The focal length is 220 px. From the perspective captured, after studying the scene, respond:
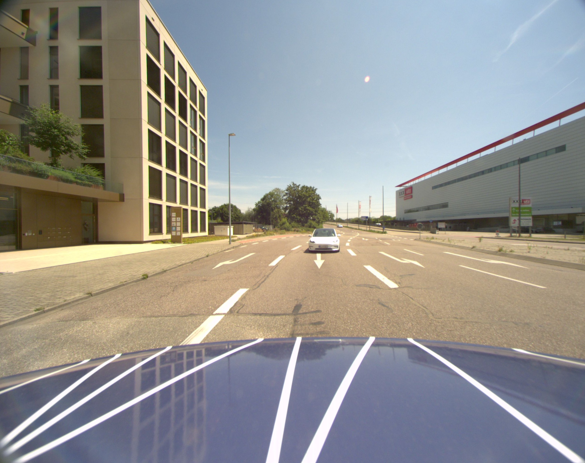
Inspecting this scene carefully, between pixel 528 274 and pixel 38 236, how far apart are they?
88.5 ft

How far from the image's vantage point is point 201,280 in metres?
7.31

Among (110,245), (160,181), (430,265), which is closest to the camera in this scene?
(430,265)

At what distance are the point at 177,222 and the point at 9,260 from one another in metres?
10.4

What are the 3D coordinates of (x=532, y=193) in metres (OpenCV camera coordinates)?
(69.25, -10.99, 59.76)

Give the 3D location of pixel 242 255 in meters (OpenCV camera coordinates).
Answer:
(-2.99, 1.45, 13.13)

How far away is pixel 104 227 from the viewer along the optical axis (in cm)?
2024

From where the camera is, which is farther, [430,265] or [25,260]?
[25,260]

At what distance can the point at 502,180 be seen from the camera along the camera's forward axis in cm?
6908

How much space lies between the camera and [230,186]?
65.3 feet

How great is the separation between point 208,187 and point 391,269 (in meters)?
32.5

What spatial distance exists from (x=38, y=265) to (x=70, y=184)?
9543 mm

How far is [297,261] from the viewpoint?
10.7 m

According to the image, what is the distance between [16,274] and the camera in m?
8.24

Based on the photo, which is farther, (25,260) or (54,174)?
(54,174)

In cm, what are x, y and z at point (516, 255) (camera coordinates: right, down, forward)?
(1062, 112, 992)

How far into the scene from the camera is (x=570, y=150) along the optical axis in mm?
50694

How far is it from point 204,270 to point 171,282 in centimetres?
172

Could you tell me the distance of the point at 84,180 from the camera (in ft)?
58.5

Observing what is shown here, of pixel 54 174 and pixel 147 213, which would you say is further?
pixel 147 213

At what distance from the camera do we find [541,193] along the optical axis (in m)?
57.3

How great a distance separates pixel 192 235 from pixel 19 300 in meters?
24.6

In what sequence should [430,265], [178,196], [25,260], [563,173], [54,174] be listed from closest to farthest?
[430,265] < [25,260] < [54,174] < [178,196] < [563,173]
